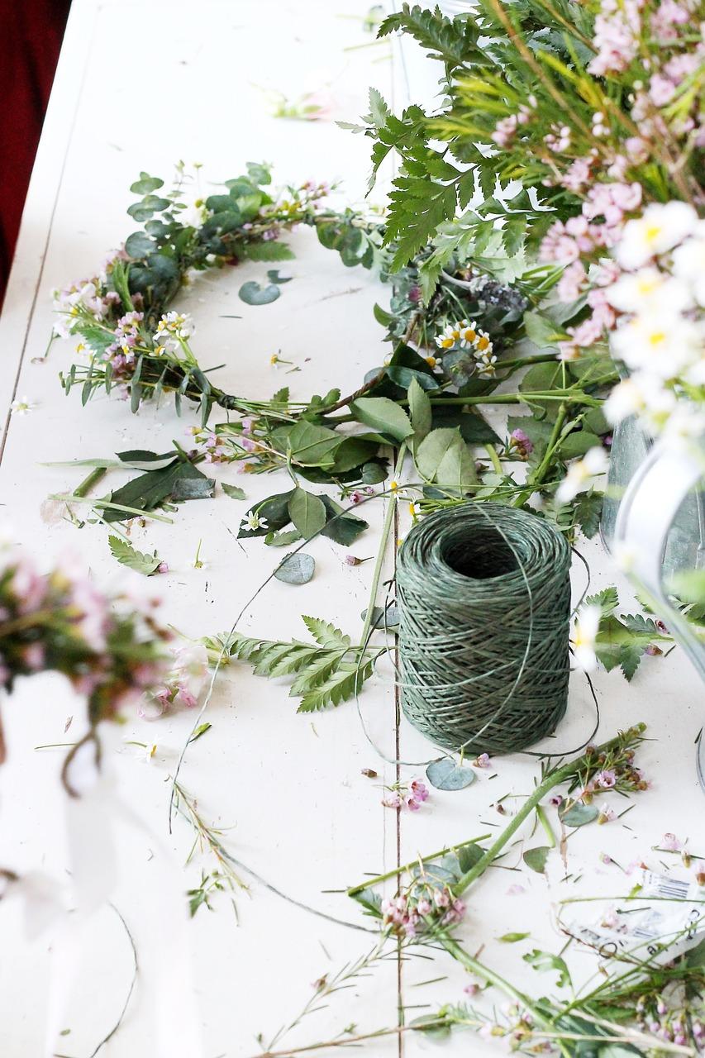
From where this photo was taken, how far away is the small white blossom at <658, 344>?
Approximately 62.8 cm.
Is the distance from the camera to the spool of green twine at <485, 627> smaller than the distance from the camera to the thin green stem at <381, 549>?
yes
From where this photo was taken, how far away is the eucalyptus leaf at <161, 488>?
I'd estimate 100.0 cm.
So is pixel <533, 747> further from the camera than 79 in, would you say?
no
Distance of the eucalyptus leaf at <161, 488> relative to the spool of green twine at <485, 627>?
I get 27.4 cm.
